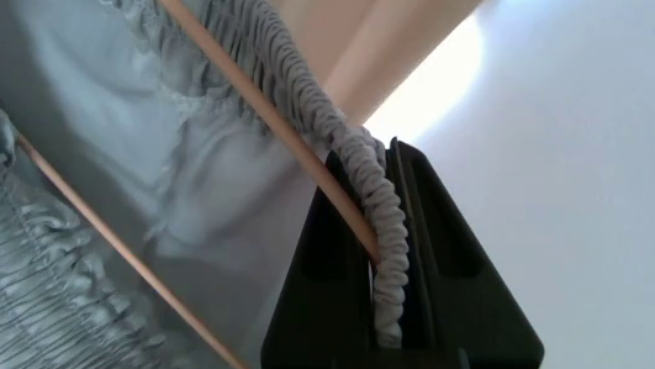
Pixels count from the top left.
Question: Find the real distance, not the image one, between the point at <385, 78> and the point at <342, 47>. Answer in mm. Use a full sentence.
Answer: A straight line from the point at <385, 78> to the point at <342, 47> would be 165 mm long.

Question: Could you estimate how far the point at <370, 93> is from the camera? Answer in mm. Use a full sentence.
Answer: The point at <370, 93> is at a depth of 1066 mm.

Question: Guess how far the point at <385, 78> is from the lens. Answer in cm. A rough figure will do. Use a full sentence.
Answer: Looking through the camera, the point at <385, 78> is about 102 cm away.

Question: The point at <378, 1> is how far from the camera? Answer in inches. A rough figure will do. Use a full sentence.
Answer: The z-distance from the camera to the point at <378, 1> is 31 in.

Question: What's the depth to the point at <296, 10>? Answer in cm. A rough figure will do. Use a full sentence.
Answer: The camera sees the point at <296, 10> at a depth of 81 cm.

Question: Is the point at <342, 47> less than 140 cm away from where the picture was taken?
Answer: yep

